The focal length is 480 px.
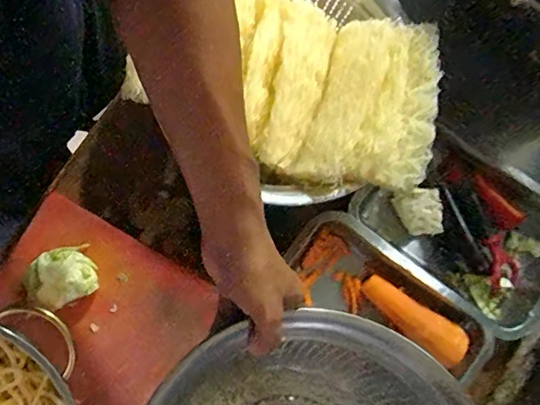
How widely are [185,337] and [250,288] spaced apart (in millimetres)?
218

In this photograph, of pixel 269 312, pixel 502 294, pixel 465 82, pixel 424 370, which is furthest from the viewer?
pixel 465 82

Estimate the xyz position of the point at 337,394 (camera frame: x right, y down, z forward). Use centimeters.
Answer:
(6.6, 20.3, 53.8)

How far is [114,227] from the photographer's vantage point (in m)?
0.599

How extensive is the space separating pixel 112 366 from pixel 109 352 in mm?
17

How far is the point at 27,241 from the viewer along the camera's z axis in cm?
58.4

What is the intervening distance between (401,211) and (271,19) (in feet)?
0.953

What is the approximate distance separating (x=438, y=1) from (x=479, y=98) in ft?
0.582

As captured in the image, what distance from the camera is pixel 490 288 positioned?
690mm

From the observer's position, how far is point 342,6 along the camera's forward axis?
648 mm

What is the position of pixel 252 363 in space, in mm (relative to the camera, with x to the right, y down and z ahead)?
(-24, 173, 526)

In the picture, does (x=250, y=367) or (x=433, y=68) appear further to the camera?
(x=433, y=68)

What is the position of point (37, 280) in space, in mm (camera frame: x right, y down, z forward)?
(-279, 94, 535)

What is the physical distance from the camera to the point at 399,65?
1.913 ft

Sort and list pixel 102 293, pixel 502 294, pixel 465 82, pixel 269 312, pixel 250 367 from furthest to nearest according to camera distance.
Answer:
pixel 465 82 > pixel 502 294 > pixel 102 293 > pixel 250 367 > pixel 269 312

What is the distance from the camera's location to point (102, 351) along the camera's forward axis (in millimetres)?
573

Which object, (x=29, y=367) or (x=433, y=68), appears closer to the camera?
(x=29, y=367)

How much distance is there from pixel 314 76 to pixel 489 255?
0.311 meters

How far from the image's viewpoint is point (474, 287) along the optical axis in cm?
68.7

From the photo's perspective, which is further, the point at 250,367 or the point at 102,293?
the point at 102,293

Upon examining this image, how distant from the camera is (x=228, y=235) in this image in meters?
0.396

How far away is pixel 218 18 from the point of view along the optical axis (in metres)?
0.354

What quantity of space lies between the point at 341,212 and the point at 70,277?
34.6 cm
